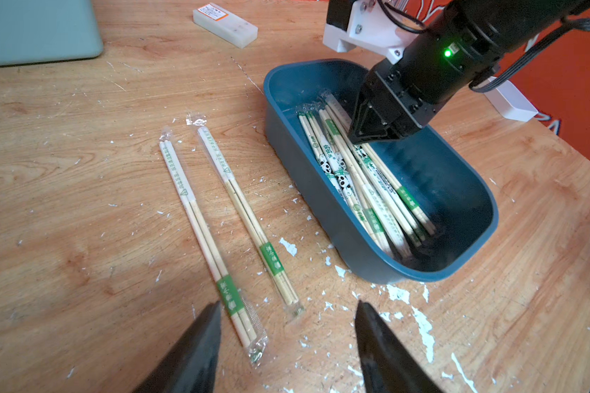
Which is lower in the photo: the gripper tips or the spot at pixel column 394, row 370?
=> the spot at pixel column 394, row 370
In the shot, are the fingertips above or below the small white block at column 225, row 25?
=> below
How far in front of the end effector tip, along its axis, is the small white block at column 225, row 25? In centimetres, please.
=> 38 centimetres
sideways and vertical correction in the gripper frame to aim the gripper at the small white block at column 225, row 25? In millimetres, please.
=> 94 millimetres left and 125 millimetres up
